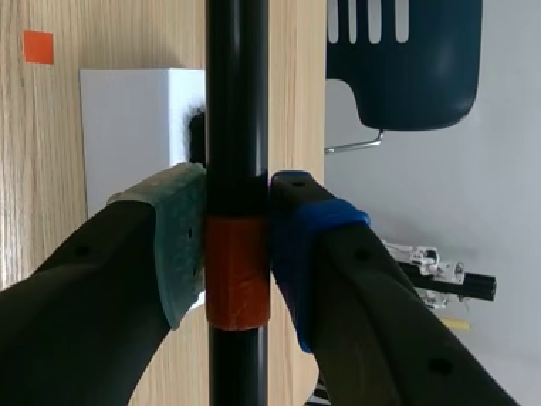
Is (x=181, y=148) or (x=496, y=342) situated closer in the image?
(x=181, y=148)

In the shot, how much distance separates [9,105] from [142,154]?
0.080 m

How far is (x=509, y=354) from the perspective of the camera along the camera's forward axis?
226.3 cm

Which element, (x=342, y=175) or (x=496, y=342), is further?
(x=496, y=342)

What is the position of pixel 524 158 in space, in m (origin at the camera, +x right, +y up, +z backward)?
(0.801, 0.140, -1.713)

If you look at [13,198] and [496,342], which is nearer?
[13,198]

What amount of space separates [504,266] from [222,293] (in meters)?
2.030

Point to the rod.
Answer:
(239,50)

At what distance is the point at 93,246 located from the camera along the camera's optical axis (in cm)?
9.0

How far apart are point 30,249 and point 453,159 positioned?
5.443 ft

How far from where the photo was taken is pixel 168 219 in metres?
0.107

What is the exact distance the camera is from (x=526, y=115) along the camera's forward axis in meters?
1.638

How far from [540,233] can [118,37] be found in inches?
69.99

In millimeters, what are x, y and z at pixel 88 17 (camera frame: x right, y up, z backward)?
(-119, 122, -362)

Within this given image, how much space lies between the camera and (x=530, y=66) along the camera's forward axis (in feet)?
5.074

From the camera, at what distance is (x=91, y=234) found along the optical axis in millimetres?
94

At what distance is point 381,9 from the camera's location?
105.2cm

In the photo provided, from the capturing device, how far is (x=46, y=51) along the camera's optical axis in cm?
33.8
